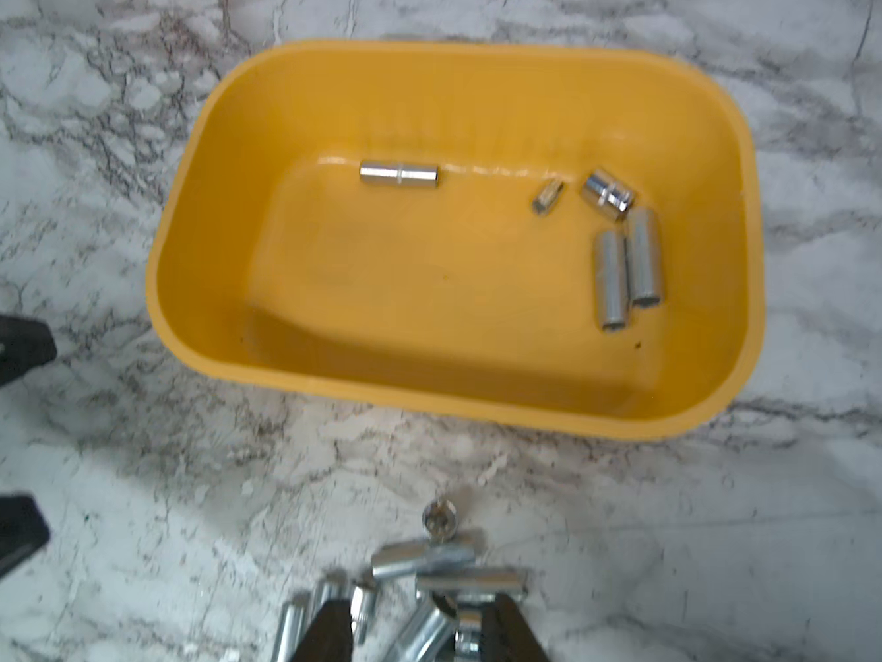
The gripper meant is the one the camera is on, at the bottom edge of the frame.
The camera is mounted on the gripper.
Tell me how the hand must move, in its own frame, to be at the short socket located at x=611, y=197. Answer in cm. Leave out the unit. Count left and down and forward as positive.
-10.1, -6.2, +18.9
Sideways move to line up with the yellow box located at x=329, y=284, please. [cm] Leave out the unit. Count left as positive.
+5.3
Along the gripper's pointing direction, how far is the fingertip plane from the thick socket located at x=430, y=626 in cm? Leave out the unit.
6.0
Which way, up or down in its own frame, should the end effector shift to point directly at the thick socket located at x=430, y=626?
down
